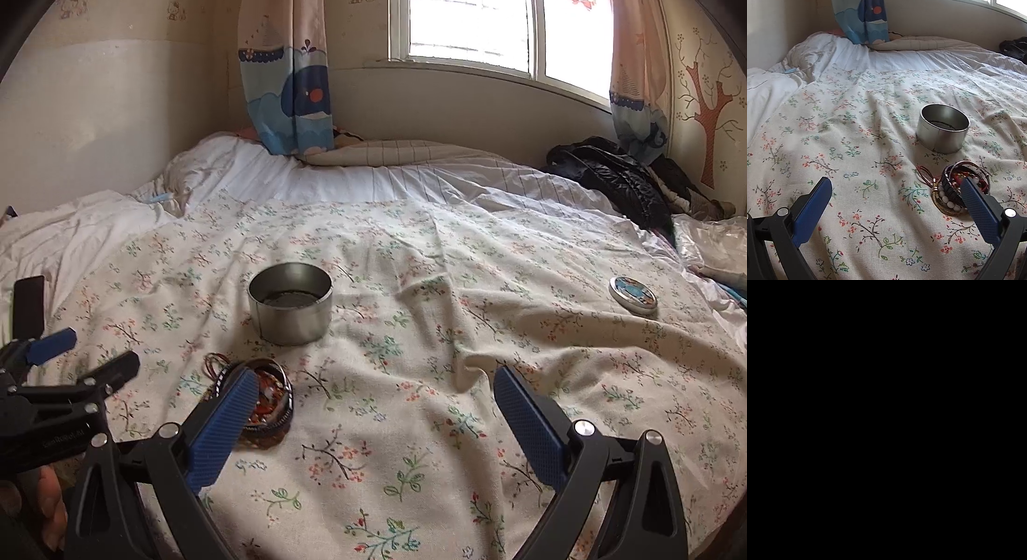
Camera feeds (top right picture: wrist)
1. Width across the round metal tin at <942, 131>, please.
8.9cm.
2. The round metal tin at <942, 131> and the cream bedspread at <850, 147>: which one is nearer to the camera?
The round metal tin.
